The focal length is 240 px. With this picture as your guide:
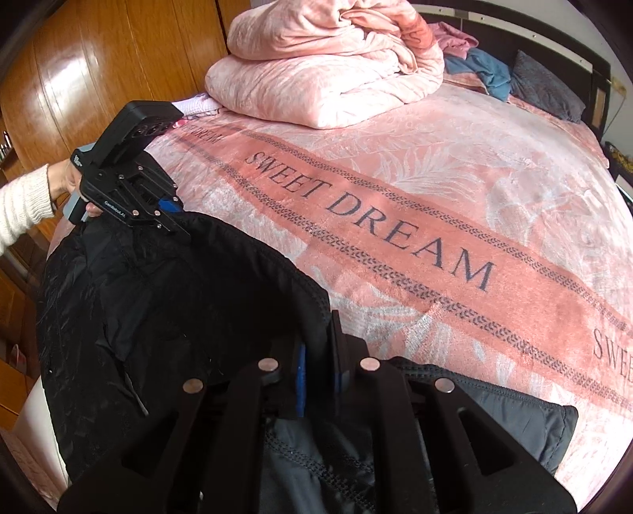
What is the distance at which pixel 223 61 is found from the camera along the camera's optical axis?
558 mm

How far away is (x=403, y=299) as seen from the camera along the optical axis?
200 millimetres

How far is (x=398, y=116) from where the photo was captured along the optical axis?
18.57 inches

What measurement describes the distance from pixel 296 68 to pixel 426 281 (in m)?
0.49

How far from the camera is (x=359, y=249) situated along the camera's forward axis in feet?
0.79

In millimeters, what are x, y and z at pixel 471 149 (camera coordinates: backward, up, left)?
(-354, 205, -287)

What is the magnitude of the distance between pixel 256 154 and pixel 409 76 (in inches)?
19.15

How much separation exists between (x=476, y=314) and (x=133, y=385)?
317 mm

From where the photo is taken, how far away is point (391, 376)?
69 mm

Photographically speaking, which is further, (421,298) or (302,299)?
(421,298)

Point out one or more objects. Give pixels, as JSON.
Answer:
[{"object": "dark grey pillow", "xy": [546, 91]}, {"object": "dark headboard", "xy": [554, 44]}]

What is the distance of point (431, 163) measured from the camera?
0.33 metres

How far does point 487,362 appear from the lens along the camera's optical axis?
14.9cm

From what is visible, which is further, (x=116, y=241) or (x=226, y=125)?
(x=226, y=125)

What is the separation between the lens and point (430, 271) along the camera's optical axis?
212 mm

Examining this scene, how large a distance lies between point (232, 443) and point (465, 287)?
0.22 meters

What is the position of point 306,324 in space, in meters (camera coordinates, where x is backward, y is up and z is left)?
(-0.111, -0.031, 0.006)

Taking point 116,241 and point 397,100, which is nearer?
point 116,241
